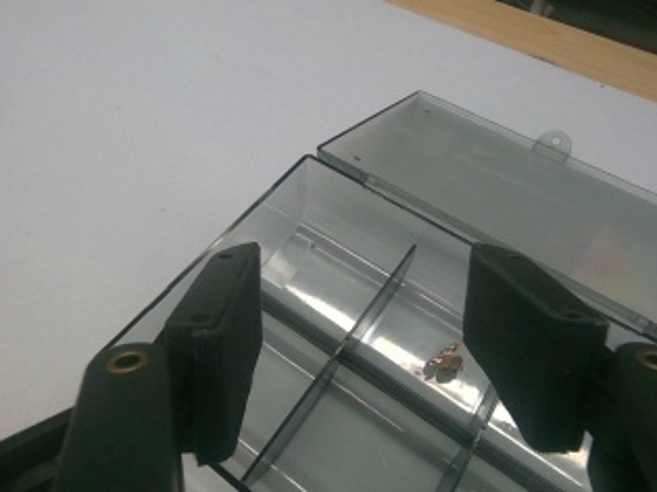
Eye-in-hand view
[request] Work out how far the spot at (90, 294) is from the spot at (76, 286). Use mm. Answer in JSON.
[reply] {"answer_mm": 10}
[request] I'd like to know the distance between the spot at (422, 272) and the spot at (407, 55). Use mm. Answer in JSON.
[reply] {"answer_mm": 183}
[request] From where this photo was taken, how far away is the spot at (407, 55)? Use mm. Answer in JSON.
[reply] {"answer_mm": 329}
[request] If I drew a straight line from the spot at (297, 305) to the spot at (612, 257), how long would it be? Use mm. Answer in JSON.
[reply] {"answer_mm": 164}
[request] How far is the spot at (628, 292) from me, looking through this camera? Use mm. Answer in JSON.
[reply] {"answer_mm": 225}
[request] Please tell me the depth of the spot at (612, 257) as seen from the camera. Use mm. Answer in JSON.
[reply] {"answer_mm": 236}
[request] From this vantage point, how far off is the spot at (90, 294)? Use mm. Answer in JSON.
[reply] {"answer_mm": 213}
